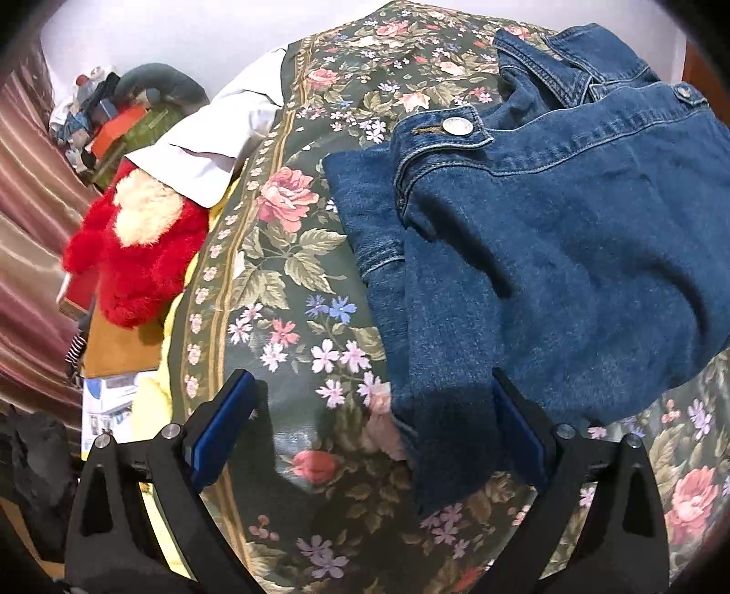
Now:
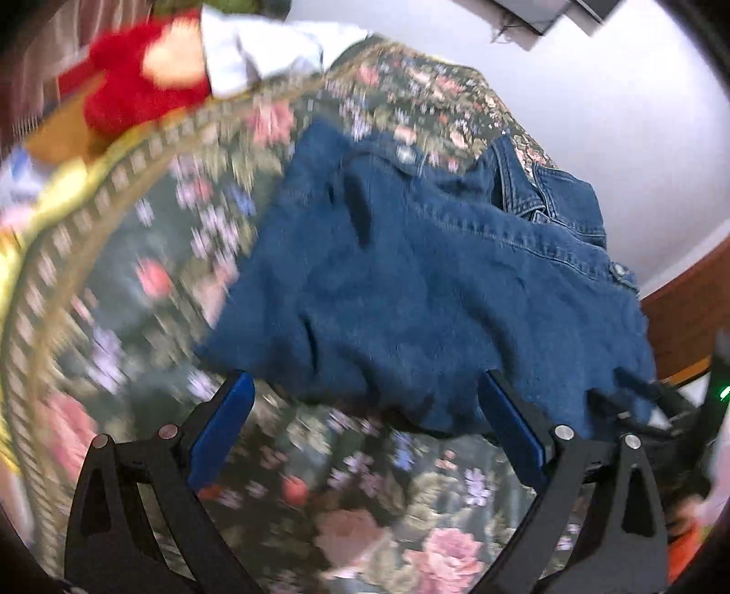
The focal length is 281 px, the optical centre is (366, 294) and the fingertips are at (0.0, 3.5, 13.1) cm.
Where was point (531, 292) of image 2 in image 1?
[656, 181]
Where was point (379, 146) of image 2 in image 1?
[423, 138]
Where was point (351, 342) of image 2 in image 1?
[558, 404]
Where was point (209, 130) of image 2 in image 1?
[232, 257]
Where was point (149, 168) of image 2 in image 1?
[208, 352]
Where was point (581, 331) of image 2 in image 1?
[707, 187]
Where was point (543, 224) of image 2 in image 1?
[606, 95]
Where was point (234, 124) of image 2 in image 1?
[248, 227]
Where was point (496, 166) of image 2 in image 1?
[522, 67]
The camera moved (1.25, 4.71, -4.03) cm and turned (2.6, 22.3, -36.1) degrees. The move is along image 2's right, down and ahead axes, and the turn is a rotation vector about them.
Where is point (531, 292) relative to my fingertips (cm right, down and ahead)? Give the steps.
In image 1: (656, 181)
Lens distortion: too large to triangulate
Estimated depth ~ 21.4 cm
Right of the camera ~ 14.4 cm
Down from the camera ~ -0.2 cm
Offset = (right, down, depth) - fingertips = (14.4, -0.2, 21.4) - (0.0, 3.5, 13.1) = (14.4, -3.7, 8.3) cm
Between the fingers? no
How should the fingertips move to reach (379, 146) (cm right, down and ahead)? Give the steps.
In image 1: (423, 138)
Lens distortion: too large to triangulate
Estimated depth ~ 19.1 cm
Right of the camera ~ 1.0 cm
Down from the camera ~ -11.1 cm
Offset = (right, down, depth) - fingertips = (1.0, -11.1, 19.1) - (0.0, 3.5, 13.1) = (1.0, -14.6, 6.0) cm
Between the fingers? no
